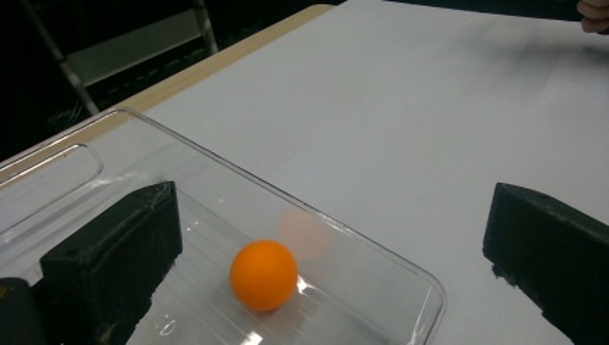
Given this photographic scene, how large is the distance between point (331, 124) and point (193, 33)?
71.26 inches

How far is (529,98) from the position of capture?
0.344 m

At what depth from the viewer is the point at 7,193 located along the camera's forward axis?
0.983 feet

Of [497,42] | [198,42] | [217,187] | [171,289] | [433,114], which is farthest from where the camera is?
[198,42]

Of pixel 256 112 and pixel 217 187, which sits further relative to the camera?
pixel 256 112

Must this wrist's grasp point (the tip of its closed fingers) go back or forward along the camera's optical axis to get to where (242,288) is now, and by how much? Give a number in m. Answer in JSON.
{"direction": "forward", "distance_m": 0.060}

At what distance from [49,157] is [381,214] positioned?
36.1 cm

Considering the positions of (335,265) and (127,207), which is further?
(335,265)

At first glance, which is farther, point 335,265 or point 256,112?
point 256,112

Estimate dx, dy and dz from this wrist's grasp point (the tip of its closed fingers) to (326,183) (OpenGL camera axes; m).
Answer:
(0.010, -0.002, -0.161)

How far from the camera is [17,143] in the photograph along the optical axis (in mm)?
1139

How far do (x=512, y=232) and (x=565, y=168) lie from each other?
0.252 meters

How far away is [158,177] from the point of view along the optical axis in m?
0.297

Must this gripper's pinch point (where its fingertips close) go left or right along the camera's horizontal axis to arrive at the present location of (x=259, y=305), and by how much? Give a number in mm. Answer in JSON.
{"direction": "left", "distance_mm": 35}

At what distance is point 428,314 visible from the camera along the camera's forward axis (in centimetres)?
18.8

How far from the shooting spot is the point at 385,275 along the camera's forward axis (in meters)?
0.208

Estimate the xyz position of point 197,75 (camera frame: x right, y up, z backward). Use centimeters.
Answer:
(-16.8, 15.3, -48.9)

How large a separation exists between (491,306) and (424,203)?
0.281ft

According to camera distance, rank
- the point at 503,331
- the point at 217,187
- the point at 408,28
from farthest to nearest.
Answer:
the point at 408,28 > the point at 217,187 > the point at 503,331

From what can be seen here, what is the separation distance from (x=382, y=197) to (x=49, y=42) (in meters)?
1.559

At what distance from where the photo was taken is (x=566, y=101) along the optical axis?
334 millimetres

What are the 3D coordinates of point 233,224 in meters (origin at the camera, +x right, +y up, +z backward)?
(-0.057, -0.042, -0.249)

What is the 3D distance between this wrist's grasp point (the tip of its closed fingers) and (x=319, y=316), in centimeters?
11.3

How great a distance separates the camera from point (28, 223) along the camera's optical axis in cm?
26.9

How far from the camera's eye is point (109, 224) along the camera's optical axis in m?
0.064

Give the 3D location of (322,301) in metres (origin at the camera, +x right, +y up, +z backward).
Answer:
(0.011, -0.082, -0.199)

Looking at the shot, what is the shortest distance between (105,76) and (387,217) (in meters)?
1.756
